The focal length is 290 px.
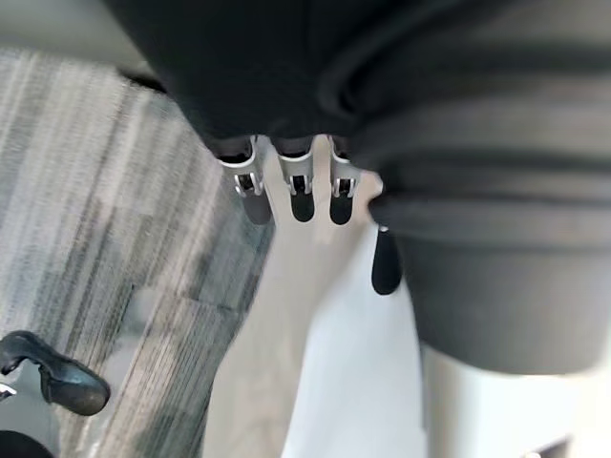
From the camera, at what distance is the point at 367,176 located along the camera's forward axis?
0.792 feet

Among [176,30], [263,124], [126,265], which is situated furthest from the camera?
[126,265]

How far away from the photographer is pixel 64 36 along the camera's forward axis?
11.8 centimetres

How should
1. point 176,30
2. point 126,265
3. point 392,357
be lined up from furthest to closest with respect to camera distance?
point 126,265, point 392,357, point 176,30

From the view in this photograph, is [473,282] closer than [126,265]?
Yes

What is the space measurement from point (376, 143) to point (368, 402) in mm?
203

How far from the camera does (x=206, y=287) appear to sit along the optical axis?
826 mm

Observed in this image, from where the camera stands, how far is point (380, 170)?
0.208ft

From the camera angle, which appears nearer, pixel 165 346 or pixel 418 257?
pixel 418 257

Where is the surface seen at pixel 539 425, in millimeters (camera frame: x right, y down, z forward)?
(55, 45, 69)

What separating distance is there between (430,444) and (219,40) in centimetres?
11.2

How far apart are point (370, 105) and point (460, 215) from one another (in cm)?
2.8

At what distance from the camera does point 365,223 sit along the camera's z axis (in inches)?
9.37

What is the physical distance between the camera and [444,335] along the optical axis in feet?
0.226

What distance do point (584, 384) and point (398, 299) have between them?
141 millimetres

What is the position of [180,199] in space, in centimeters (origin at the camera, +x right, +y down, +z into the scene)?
(-35.6, -10.2, 77.7)

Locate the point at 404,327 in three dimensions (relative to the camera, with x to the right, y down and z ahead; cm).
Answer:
(6.3, 6.2, 20.1)

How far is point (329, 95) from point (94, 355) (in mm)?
980

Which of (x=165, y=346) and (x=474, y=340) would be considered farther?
(x=165, y=346)

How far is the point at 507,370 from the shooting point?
0.209 feet

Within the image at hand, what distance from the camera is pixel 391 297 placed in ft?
0.705

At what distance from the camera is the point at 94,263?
0.738 m
